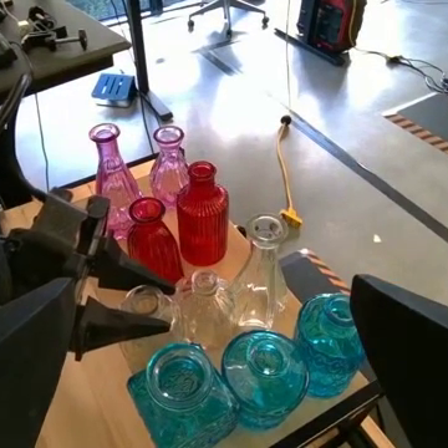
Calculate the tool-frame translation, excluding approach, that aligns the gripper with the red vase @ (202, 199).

Right 1.7 cm and down 7.0 cm

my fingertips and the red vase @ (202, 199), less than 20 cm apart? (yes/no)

No

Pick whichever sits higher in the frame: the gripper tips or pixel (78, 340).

The gripper tips

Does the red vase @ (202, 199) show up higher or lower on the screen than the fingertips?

Higher

